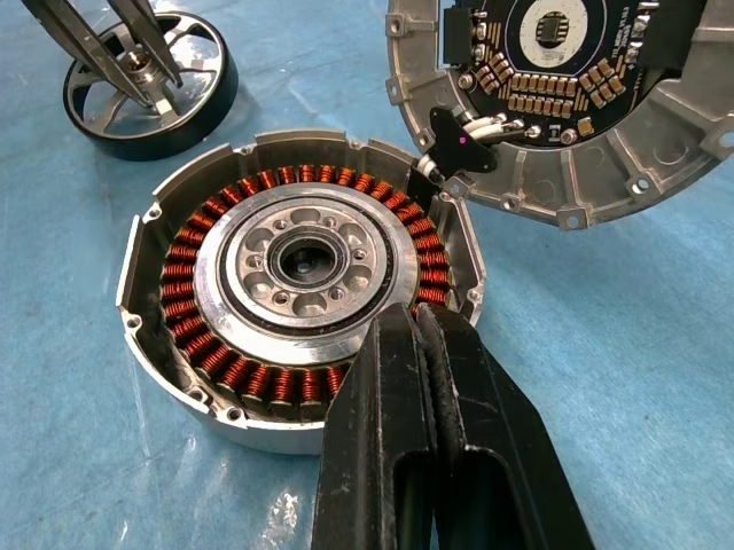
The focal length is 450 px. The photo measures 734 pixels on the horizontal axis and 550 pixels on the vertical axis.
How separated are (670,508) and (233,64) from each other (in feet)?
0.717

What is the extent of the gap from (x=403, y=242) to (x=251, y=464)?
2.80 inches

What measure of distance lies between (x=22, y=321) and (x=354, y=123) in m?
0.141

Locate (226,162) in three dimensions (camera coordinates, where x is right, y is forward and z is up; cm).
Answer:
(-4.2, 13.9, 3.6)

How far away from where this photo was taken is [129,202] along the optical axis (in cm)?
17.1

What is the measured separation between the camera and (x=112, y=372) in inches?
5.23

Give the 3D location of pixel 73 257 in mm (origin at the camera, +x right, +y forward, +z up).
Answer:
(-101, 157, 7)

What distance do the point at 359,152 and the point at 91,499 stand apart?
0.121m

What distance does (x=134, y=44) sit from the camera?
0.588 ft

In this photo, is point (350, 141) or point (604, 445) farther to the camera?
point (350, 141)

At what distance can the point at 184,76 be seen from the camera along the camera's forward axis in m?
0.207

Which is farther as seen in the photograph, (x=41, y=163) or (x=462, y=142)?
(x=41, y=163)

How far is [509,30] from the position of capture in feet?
0.358

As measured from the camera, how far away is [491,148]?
120mm

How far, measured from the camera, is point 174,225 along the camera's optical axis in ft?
0.433

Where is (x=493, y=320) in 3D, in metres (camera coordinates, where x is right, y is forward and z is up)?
(0.040, 0.140, -0.013)

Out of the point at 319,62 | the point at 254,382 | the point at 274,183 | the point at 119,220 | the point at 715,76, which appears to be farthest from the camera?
the point at 319,62

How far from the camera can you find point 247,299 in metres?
0.115

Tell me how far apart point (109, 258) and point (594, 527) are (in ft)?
0.543

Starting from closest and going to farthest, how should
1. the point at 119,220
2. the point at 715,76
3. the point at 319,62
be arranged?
1. the point at 715,76
2. the point at 119,220
3. the point at 319,62

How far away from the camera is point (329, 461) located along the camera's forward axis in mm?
61

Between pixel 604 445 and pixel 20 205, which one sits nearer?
pixel 604 445

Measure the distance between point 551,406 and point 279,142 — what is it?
0.112 m
